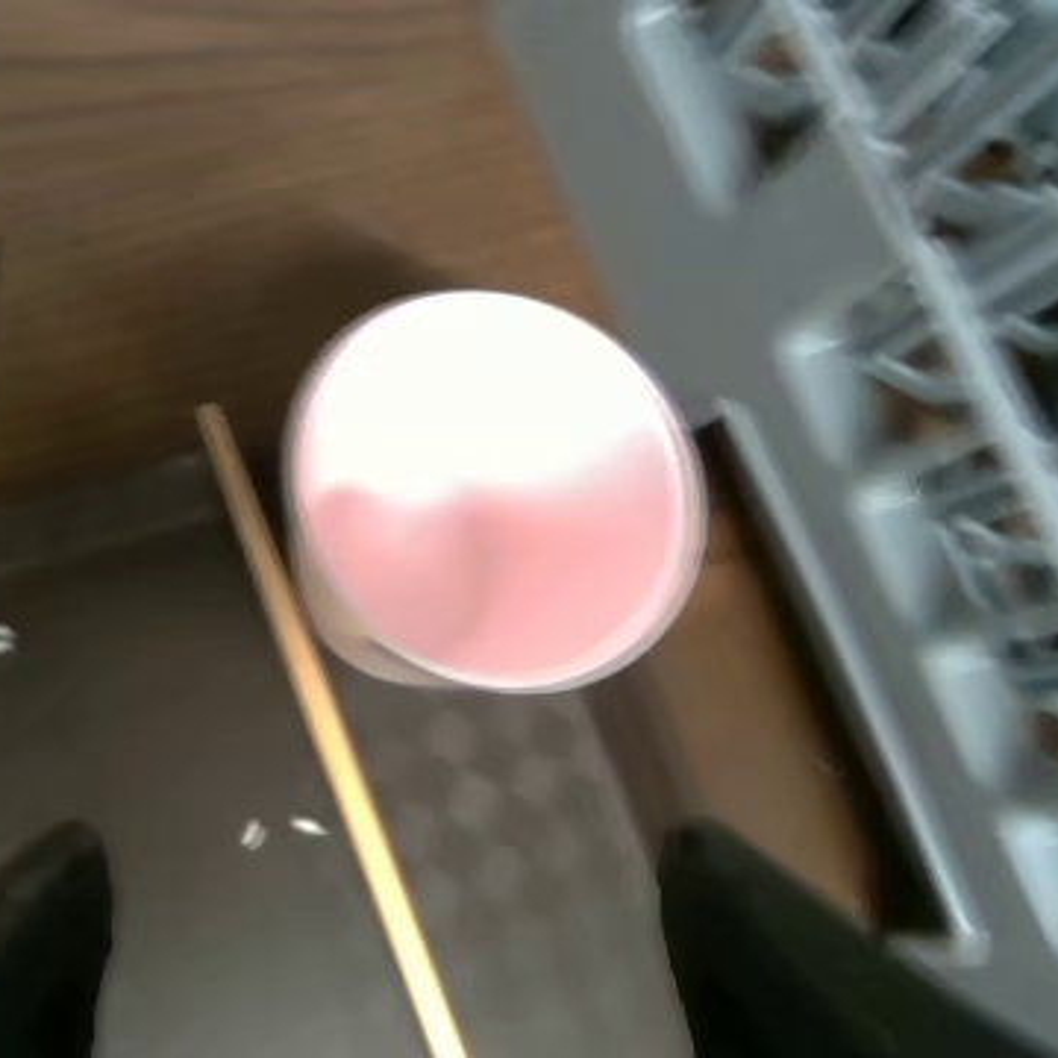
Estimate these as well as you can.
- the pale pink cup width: 78 mm
